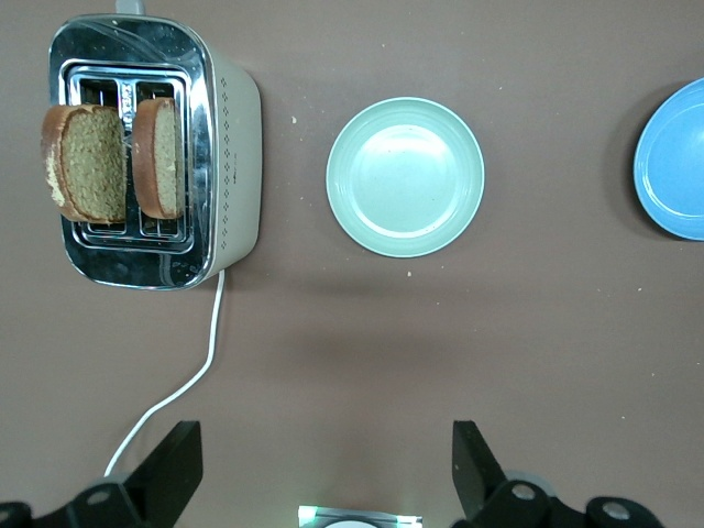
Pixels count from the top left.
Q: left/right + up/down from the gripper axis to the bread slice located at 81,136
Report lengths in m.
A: To center the bread slice located at 81,136 on the tool axis, the gripper moves 0.226 metres to the left and 0.158 metres up.
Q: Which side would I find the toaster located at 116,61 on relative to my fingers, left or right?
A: To grasp the toaster located at 116,61, the jaws have to slide left.
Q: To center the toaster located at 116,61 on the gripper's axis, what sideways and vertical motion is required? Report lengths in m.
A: The sideways and vertical offset from the gripper's axis to the toaster located at 116,61 is 0.200 metres to the left and 0.225 metres up.
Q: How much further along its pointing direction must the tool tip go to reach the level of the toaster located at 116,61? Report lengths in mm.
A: To be level with the toaster located at 116,61, the gripper must still advance 226 millimetres.
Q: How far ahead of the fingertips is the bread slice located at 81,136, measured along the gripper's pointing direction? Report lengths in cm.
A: The forward offset of the bread slice located at 81,136 from the gripper's fingertips along the gripper's pointing direction is 21.4 centimetres.
